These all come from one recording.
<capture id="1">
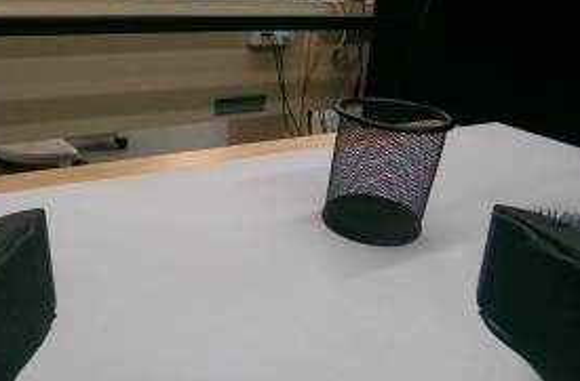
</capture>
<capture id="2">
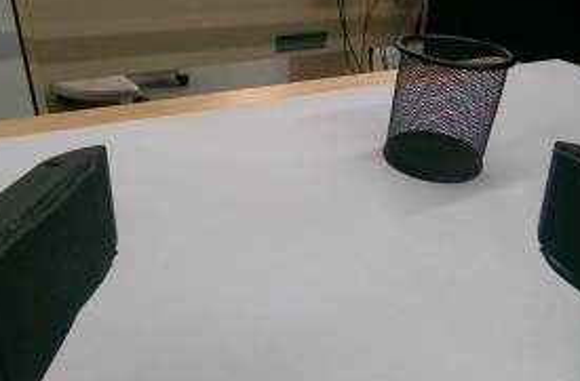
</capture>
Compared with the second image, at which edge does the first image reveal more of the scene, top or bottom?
top
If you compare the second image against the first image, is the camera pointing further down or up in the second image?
down
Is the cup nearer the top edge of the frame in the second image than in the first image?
yes
